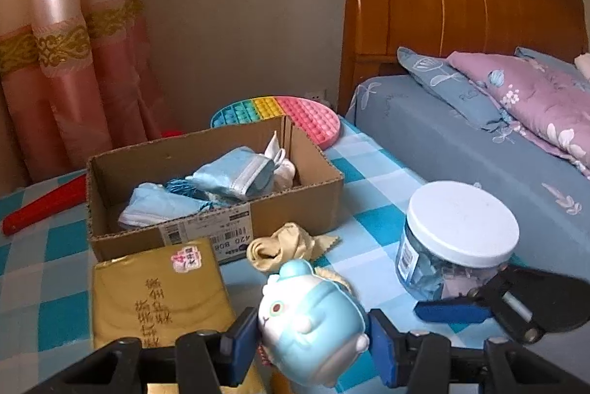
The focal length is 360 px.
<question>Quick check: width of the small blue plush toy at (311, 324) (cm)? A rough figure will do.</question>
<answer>4 centimetres.</answer>
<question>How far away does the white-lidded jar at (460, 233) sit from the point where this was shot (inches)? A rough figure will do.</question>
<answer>10 inches.</answer>
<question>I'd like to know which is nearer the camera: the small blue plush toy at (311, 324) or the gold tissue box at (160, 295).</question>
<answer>The small blue plush toy.</answer>
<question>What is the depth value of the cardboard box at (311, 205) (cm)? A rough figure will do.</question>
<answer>32 centimetres.</answer>
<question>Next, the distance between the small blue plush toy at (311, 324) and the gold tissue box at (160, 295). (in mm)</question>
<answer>129 millimetres.</answer>
